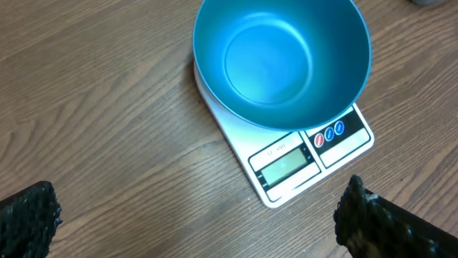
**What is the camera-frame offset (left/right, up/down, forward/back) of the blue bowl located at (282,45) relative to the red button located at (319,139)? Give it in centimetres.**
4.1 centimeters to the left / 10.7 centimeters up / 0.4 centimeters forward

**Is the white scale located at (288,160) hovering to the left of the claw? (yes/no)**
No

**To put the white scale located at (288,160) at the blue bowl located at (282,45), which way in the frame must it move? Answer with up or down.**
Up

